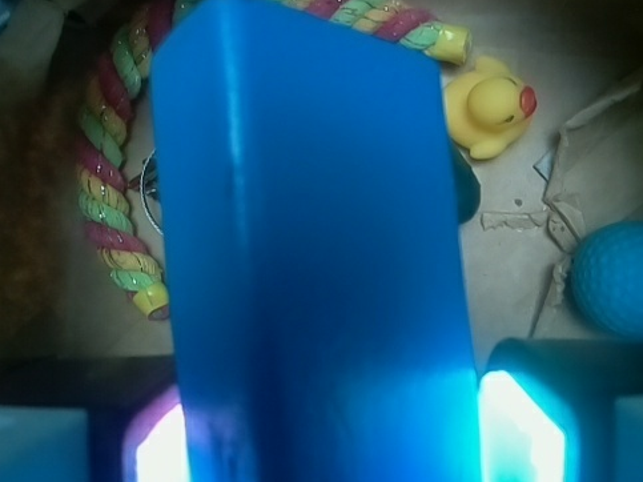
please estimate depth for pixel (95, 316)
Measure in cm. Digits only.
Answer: 18.0
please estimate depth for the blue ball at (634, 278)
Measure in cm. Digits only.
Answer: 13.3
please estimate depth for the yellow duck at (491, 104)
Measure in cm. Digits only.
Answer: 13.7
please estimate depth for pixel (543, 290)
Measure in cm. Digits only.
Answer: 16.6
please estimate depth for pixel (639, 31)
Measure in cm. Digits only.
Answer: 14.7
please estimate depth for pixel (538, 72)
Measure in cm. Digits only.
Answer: 15.9
